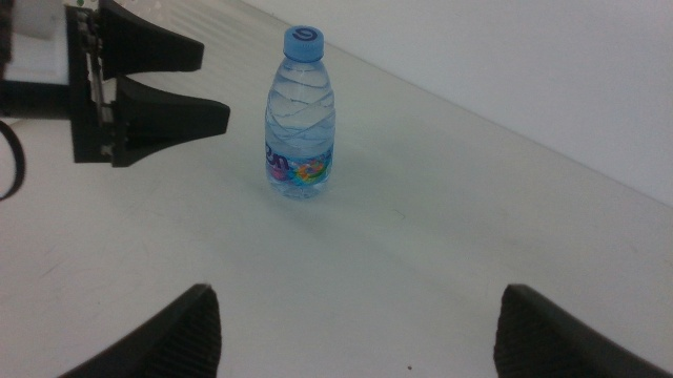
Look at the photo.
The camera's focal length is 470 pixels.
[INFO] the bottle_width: 6.1cm.
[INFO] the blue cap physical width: 3.1cm.
